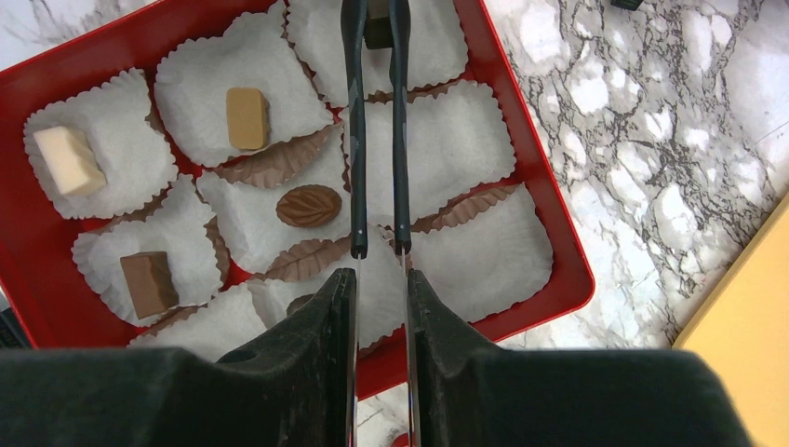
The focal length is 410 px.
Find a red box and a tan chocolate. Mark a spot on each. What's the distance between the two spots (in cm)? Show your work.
Red box: at (67, 318), depth: about 20.2 cm
Tan chocolate: at (247, 118), depth: about 21.5 cm
Gap across the image: about 13.6 cm
Depth gap = 21.5 - 20.2 = 1.3 cm
Total distance = sqrt(gap across the image^2 + depth gap^2) = sqrt(13.6^2 + 1.3^2) = 13.7 cm
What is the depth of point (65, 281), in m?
0.210
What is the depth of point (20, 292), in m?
0.185
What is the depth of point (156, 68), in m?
0.216
